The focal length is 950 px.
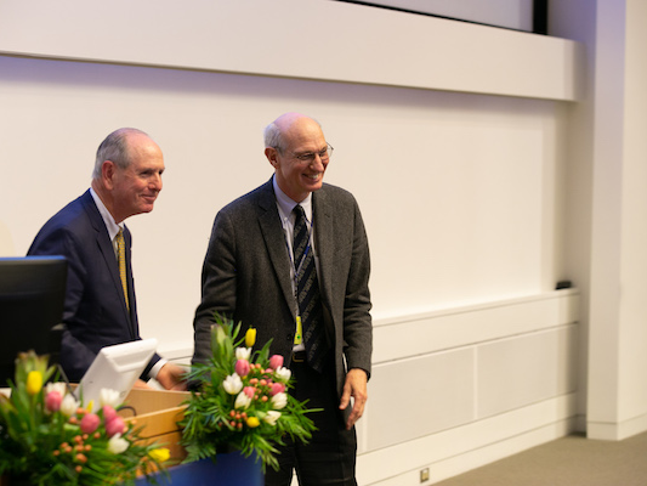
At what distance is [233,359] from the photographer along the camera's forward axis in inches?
99.4

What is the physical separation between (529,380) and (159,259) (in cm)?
331

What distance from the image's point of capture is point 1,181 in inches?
158

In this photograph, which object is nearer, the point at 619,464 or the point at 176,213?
the point at 176,213

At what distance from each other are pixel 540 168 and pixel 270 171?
8.92 ft

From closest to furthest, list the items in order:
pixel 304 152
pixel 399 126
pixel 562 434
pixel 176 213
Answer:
pixel 304 152 → pixel 176 213 → pixel 399 126 → pixel 562 434

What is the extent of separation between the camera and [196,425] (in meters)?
2.40

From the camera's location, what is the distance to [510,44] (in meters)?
6.56

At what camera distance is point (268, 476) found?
10.9 feet

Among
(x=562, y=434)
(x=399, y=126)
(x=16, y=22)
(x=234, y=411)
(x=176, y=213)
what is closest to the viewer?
(x=234, y=411)

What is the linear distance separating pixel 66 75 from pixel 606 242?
4281 millimetres

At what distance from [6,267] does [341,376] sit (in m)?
1.37

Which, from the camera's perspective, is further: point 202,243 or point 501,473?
point 501,473

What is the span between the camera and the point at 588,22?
701 cm

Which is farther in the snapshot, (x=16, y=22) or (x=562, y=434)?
(x=562, y=434)

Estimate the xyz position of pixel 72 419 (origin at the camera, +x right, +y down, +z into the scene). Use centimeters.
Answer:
(-53, 37, 200)

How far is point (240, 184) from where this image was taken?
4.96m

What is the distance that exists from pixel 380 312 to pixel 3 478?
398 centimetres

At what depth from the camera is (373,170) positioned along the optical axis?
5781mm

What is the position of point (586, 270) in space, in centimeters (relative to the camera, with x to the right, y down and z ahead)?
(196, 20, 713)

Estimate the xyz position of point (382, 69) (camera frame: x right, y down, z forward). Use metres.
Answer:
(0.35, -1.02, 5.64)

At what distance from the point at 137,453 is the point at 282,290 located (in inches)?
50.8

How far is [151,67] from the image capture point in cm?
452
